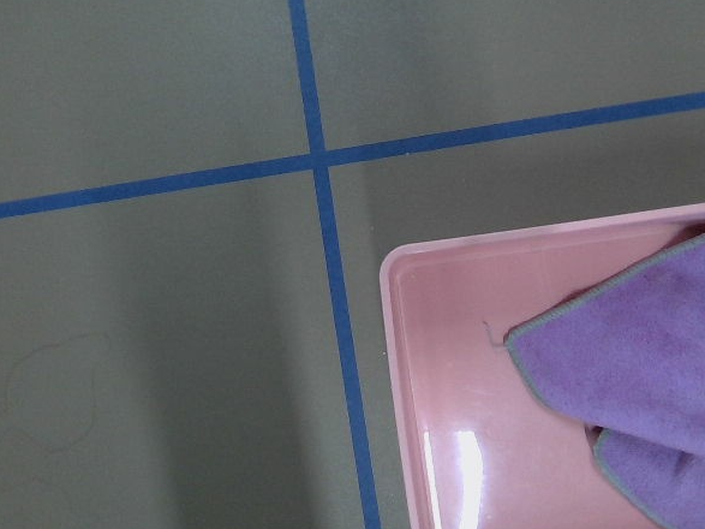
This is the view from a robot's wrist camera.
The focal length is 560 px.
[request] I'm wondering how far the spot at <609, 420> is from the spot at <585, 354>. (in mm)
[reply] approx 41 mm
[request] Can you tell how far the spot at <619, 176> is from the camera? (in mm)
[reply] About 348 mm from the camera.
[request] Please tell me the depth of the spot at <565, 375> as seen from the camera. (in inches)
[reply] That's 13.4 in.
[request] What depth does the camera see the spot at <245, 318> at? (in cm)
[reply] 36.1 cm.
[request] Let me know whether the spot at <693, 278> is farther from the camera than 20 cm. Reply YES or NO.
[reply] YES
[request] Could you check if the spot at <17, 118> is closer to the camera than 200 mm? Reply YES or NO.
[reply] NO
